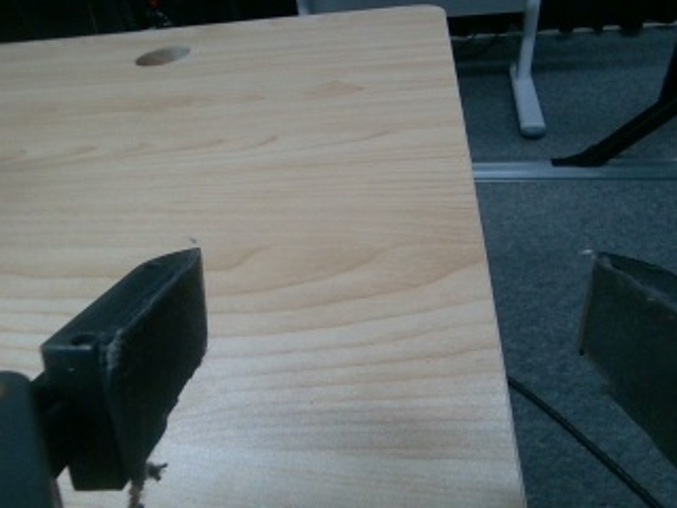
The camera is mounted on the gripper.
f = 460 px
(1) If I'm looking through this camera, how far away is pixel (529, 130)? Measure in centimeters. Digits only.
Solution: 132.5
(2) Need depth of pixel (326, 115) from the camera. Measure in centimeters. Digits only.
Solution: 28.8
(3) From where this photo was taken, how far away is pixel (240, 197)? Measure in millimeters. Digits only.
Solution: 231
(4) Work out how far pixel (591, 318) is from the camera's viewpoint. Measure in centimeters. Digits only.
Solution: 9.0
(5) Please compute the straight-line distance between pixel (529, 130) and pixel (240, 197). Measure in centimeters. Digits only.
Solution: 129.4
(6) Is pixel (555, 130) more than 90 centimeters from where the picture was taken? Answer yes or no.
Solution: yes
